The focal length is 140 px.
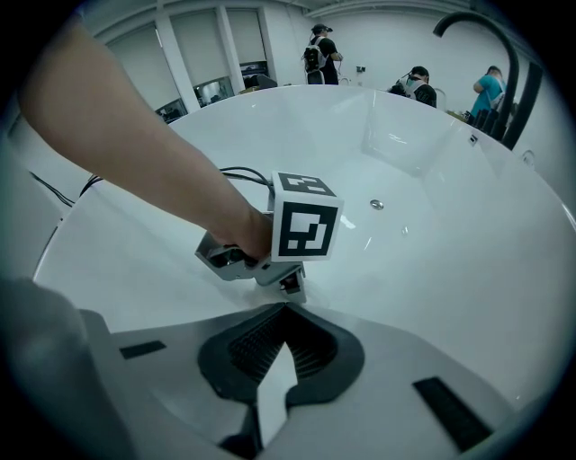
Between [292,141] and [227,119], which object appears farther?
[292,141]

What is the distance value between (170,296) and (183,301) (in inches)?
1.89

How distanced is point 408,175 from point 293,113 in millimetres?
762

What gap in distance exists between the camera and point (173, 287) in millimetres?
322

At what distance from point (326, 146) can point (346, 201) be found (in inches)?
12.93

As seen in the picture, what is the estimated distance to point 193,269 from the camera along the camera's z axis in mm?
358

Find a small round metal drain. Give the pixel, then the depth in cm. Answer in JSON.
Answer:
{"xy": [377, 204], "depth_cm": 55.4}

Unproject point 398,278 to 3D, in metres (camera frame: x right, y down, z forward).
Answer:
(0.359, 0.139, 0.360)

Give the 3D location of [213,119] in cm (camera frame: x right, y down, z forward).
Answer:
(-22.7, -35.4, 31.0)

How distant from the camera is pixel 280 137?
1.548ft

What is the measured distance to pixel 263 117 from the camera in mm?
391

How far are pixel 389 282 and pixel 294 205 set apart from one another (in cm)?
43.8

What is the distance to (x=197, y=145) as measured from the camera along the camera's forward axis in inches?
12.81

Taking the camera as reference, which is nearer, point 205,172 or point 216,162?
point 205,172

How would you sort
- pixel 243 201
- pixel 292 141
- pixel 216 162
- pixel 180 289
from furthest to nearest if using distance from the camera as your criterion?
pixel 292 141 → pixel 216 162 → pixel 180 289 → pixel 243 201

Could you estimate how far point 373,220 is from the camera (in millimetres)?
505

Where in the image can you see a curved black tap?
[513, 75]

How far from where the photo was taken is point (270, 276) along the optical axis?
0.141m

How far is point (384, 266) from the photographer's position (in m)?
0.388
